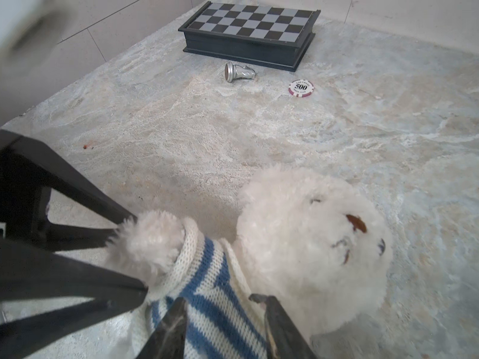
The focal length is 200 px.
Ignoring sideways offset, the chessboard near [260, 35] is ahead of the fingertips along the approach axis by 38.0 centimetres.
Ignoring sideways offset, the poker chip is ahead of the fingertips along the approach axis by 30.7 centimetres.
From the hand's current position, the chessboard is to the right.
